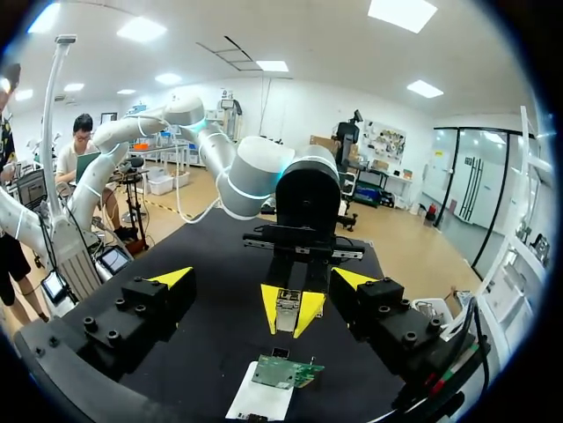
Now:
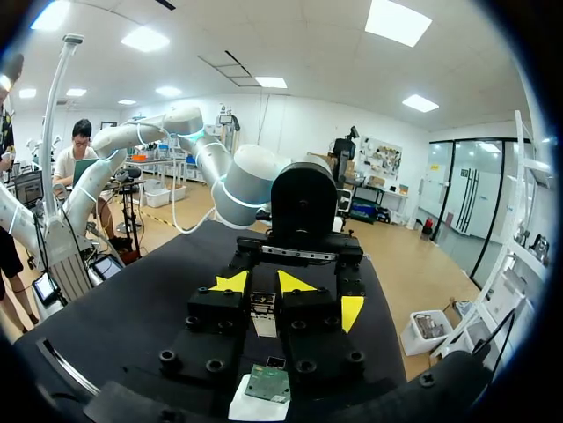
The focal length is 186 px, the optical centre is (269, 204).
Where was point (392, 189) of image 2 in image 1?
[396, 173]
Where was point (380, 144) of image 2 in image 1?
[384, 128]
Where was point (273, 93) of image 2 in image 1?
[274, 77]
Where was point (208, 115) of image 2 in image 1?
[210, 101]
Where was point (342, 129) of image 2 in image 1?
[345, 113]
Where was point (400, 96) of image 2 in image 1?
[404, 82]
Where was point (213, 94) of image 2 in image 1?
[213, 80]
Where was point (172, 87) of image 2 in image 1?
[172, 75]
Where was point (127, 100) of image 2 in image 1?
[126, 89]
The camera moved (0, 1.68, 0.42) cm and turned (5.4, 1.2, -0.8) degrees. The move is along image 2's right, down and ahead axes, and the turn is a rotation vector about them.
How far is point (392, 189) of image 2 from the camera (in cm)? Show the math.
In image 1: (396, 173)
Lens distortion: too large to triangulate
Depth by eye ≈ 356.7 cm
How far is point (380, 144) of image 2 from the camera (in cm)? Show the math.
In image 1: (384, 128)
Lens distortion: too large to triangulate
Depth by eye ≈ 346.8 cm
